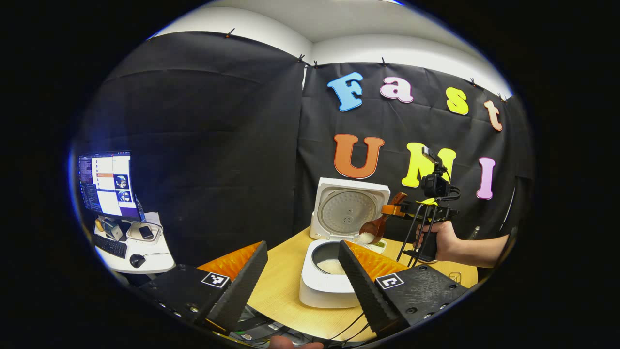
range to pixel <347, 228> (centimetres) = 47.1
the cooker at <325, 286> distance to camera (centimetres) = 22.9
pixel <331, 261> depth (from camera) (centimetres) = 46.0
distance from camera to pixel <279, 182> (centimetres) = 93.5
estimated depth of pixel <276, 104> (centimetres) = 81.9
